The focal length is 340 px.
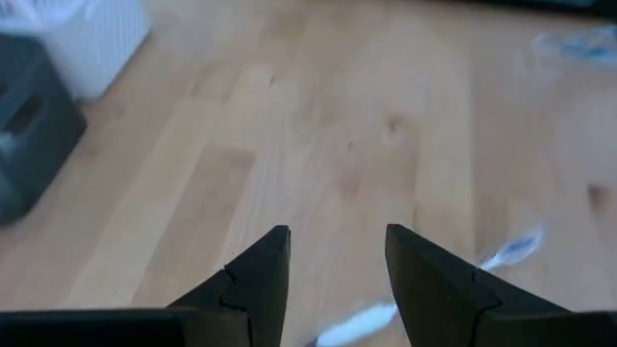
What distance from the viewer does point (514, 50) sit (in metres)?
0.387

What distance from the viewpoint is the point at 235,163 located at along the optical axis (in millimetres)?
300

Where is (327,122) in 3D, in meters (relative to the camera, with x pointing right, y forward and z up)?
(0.017, 0.326, 0.048)

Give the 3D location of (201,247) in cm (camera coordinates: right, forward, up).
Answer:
(-8.1, 25.8, -5.6)

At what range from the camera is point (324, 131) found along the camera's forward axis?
32.0cm

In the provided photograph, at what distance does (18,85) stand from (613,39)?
0.586m

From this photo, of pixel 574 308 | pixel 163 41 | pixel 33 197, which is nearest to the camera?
pixel 574 308

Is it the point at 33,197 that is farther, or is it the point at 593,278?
the point at 33,197

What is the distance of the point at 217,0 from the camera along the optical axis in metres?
0.434

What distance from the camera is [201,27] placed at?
404 mm

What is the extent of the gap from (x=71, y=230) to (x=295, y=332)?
19.1 centimetres

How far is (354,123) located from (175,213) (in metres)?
0.178

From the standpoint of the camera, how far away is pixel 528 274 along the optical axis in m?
0.249

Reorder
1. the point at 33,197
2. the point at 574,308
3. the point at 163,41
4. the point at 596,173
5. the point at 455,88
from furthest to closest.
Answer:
the point at 163,41, the point at 455,88, the point at 596,173, the point at 33,197, the point at 574,308

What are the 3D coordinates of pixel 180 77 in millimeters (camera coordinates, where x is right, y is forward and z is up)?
(-134, 358, 100)

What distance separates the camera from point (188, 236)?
26.3 centimetres

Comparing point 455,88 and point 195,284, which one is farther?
point 455,88

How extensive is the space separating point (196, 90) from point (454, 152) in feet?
0.839

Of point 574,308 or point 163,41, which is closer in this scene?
point 574,308

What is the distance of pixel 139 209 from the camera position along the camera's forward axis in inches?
10.80

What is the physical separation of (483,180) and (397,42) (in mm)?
190

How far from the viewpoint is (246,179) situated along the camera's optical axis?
0.956 ft

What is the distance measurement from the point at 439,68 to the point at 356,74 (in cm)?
9.0
